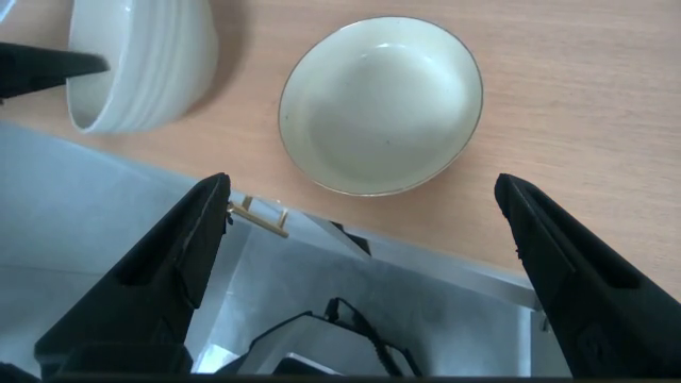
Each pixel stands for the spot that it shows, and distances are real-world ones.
What's the distance between the spot at (x=86, y=239) and the spot at (x=585, y=26)? Round it.

approximately 77 cm

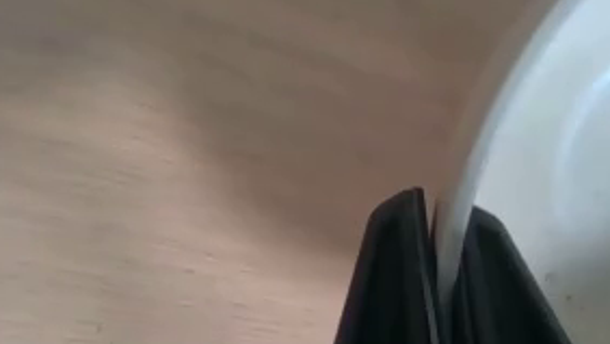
What's the distance between the spot at (x=150, y=55) and the spot at (x=202, y=280)? Round it.

approximately 4 cm

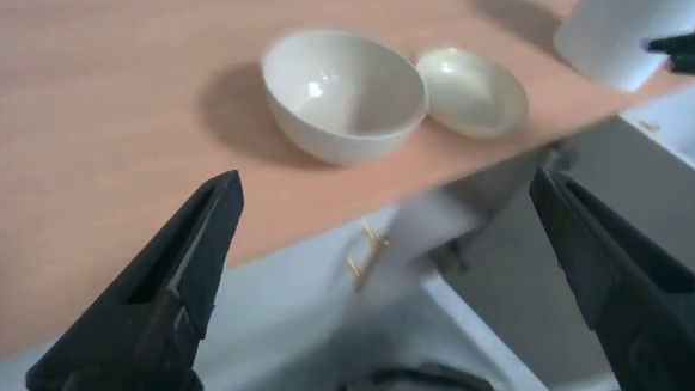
What's the distance between the spot at (x=41, y=199) and the spot at (x=492, y=327)? Round it.

approximately 99 cm

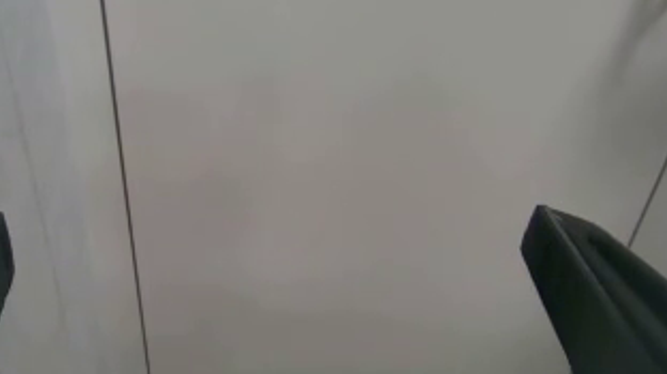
What's the distance between the spot at (x=140, y=107) and the spot at (x=165, y=308)? Round it.

approximately 19 cm

